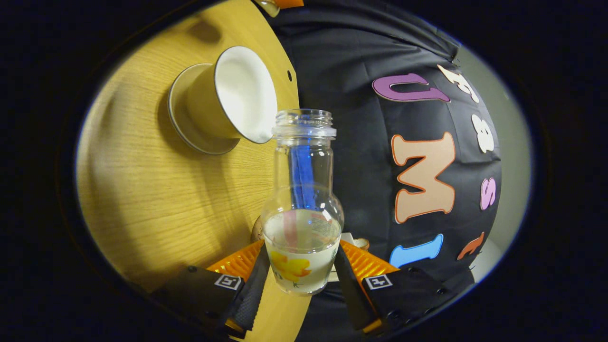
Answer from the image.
[INFO] depth at pixel [180, 168]: 4 inches
[INFO] 3D dist pixel [211, 188] to pixel [324, 177]: 4 inches
[INFO] pixel [211, 188] z distance from camera: 5 inches
[INFO] est. distance pixel [180, 168] to pixel [243, 211]: 4 inches
[INFO] pixel [386, 149] camera distance: 21 inches
[INFO] depth reading for pixel [324, 177]: 4 inches
[INFO] pixel [351, 256] z distance from camera: 4 inches
